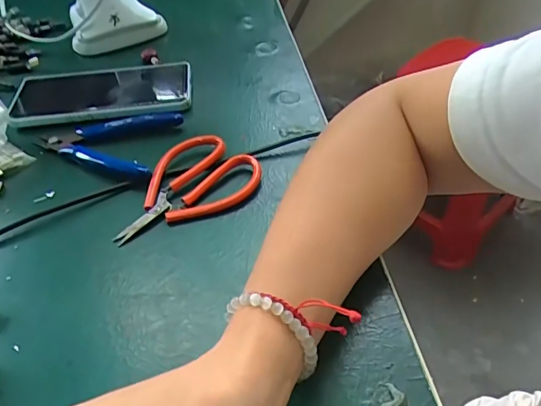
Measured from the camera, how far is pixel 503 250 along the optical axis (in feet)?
3.59

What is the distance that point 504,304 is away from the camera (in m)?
1.11

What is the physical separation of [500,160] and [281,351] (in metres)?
0.15

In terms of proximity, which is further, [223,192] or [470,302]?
[470,302]

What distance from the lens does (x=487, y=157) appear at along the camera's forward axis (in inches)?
9.72

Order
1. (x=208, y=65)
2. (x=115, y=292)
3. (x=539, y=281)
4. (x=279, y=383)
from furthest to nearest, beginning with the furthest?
(x=539, y=281) > (x=208, y=65) > (x=115, y=292) > (x=279, y=383)

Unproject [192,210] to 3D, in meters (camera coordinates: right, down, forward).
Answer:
(-0.054, 0.006, 0.327)

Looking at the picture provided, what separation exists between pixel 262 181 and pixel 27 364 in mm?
191

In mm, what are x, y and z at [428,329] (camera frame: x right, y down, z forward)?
(376, 302, 1115)

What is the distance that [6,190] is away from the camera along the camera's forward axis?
0.37 metres

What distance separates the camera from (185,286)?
0.28 metres

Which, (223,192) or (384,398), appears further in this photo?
(223,192)

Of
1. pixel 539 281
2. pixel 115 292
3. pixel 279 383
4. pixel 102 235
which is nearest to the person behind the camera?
pixel 279 383

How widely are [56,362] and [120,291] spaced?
5.1 centimetres

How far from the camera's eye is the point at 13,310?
0.29 metres

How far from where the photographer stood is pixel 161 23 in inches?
22.27

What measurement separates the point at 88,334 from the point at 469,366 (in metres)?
1.00

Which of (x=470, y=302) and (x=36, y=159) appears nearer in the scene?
(x=36, y=159)

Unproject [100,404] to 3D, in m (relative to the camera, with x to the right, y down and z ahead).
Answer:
(-0.064, 0.075, 0.175)

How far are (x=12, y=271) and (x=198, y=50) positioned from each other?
1.077ft

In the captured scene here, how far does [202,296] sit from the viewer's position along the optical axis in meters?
0.28

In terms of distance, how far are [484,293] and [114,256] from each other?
1040 mm

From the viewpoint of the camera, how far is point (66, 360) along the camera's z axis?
10.17 inches
